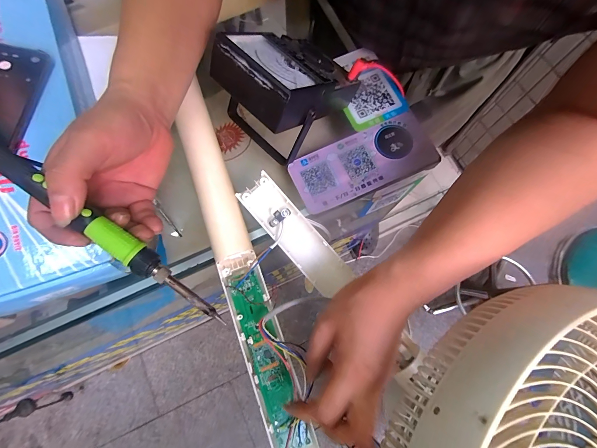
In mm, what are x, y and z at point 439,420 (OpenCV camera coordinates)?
(95, 133, 197)

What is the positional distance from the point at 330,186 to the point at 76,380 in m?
1.489

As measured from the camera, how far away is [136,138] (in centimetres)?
24.0

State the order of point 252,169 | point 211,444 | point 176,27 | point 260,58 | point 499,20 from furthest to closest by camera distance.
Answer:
1. point 211,444
2. point 252,169
3. point 260,58
4. point 176,27
5. point 499,20

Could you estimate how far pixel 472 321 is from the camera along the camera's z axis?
0.246 m

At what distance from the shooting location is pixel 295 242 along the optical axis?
35.7 centimetres

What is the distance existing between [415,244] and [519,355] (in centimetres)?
11.6

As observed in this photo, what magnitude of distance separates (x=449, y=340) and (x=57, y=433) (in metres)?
1.798

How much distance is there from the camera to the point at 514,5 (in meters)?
0.223

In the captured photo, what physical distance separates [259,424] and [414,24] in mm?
1430

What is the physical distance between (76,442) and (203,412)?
58.5cm

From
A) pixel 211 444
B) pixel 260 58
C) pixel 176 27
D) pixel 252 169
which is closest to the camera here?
pixel 176 27

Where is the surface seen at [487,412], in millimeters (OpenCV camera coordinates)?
(119, 119, 184)

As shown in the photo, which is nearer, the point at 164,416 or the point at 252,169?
the point at 252,169

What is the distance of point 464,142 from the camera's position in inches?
49.52

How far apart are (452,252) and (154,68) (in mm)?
325

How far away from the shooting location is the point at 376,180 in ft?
1.294

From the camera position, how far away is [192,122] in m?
0.371

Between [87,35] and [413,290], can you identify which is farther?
[87,35]

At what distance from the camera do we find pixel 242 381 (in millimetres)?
1260

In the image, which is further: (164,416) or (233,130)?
(164,416)

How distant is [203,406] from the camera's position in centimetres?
125.8

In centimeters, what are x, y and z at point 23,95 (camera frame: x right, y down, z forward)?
(-32.2, -15.1, 34.1)
